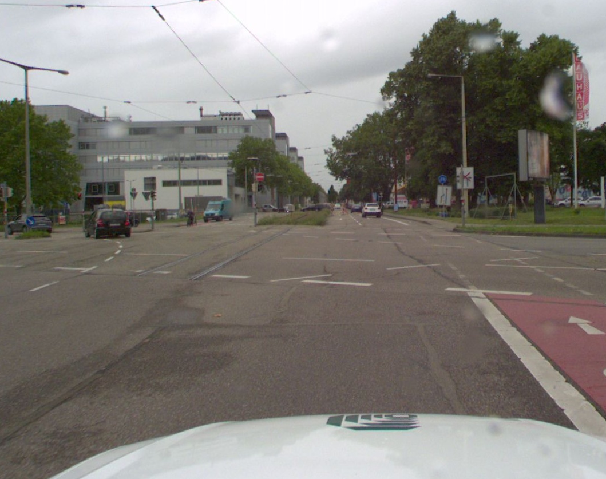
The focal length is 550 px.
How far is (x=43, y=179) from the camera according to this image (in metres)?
73.0

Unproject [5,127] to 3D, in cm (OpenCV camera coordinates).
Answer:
(-3479, -1334, 6969)

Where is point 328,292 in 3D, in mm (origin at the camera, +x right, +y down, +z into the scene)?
(498, 885, 9608)

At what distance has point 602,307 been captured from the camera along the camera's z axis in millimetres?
7406

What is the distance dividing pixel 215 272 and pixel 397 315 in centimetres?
678

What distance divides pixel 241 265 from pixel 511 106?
44.9 meters

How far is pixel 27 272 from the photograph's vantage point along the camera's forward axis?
15302 mm

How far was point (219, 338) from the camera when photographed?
676 centimetres

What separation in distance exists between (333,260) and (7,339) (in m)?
9.24

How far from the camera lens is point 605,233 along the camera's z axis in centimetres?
2142

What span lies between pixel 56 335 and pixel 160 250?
14.2m

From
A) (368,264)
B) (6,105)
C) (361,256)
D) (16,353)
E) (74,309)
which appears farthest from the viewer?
(6,105)

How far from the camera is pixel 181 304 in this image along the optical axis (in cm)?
911

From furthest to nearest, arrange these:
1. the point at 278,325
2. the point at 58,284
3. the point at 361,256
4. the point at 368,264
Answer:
the point at 361,256
the point at 368,264
the point at 58,284
the point at 278,325

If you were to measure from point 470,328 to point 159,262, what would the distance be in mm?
11605

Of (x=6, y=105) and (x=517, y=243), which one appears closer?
(x=517, y=243)

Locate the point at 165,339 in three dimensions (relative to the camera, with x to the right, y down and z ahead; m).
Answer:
(-1.55, 1.13, 6.78)

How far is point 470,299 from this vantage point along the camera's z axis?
8.42 meters

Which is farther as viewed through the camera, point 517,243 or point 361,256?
point 517,243

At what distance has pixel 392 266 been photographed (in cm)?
1313

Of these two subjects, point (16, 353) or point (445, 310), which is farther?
point (445, 310)

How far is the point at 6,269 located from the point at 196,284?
26.8 ft

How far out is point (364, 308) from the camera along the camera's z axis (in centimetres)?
807
